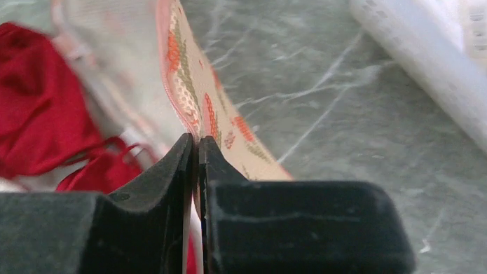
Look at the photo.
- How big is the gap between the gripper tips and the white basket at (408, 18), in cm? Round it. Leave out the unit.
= 13
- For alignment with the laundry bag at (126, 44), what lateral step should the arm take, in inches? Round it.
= 3 left
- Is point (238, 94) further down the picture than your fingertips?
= no
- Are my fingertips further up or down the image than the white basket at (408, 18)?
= down
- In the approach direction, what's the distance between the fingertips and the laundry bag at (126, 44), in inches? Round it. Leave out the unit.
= 6
